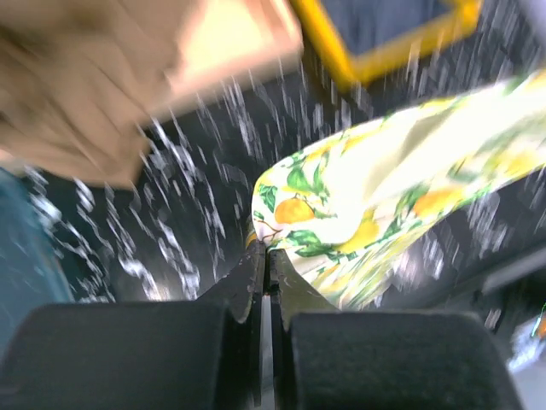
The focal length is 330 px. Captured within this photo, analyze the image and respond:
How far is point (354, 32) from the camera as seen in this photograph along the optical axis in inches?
19.59

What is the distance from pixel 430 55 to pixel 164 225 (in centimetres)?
51.5

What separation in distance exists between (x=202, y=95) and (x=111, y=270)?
0.894 feet

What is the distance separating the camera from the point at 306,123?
0.51m

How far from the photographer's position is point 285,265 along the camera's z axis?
115 mm

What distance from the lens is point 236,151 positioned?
0.49 meters

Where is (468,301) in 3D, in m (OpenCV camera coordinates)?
(0.297, 0.143, 0.503)

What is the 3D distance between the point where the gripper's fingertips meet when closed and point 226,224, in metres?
0.33

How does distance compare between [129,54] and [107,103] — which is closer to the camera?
[107,103]

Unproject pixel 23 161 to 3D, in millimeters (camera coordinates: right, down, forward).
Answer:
(-318, -59, 417)

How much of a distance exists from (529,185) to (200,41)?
0.58 metres

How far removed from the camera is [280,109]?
509mm

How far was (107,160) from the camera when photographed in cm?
39.5

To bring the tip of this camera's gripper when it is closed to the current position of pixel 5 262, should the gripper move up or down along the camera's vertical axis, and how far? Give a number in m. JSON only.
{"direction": "down", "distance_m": 0.052}

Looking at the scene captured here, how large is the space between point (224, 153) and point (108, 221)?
0.610 ft

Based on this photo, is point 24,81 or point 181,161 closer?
point 24,81

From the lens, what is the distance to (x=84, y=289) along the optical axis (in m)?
0.43

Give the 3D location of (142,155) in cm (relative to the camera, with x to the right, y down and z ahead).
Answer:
(-18.3, -7.4, 46.3)

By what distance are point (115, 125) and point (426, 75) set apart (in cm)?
48.7

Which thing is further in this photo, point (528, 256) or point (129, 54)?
point (528, 256)

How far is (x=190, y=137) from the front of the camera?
484 mm

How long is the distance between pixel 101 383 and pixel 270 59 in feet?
1.63

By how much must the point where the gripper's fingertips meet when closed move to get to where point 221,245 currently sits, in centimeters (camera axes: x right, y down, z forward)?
(-7.2, 3.3, 31.8)

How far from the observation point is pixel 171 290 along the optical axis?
0.45m

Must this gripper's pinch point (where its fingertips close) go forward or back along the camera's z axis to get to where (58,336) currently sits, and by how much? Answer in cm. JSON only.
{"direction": "back", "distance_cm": 11.8}

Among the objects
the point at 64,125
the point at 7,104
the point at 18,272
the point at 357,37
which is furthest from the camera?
the point at 357,37

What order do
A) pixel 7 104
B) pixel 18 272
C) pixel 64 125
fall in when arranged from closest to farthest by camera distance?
1. pixel 7 104
2. pixel 64 125
3. pixel 18 272
